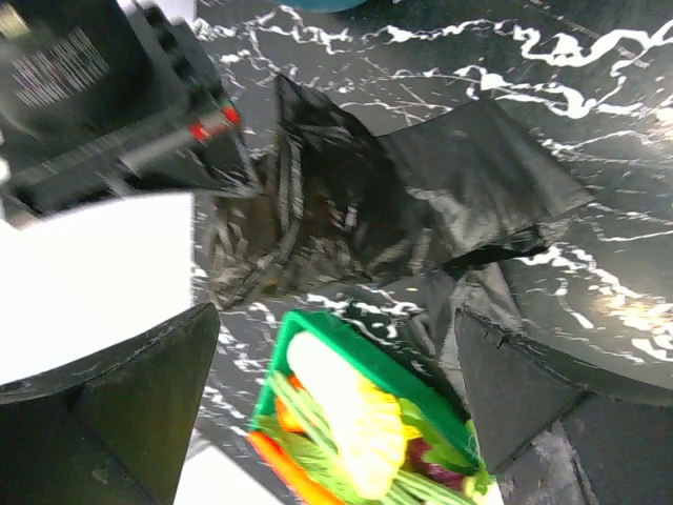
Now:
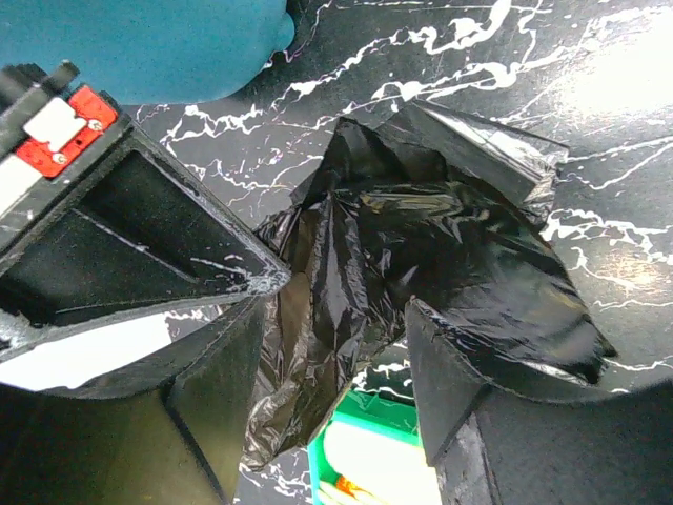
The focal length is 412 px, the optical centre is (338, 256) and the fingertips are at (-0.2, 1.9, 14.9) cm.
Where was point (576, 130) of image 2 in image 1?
[613, 183]
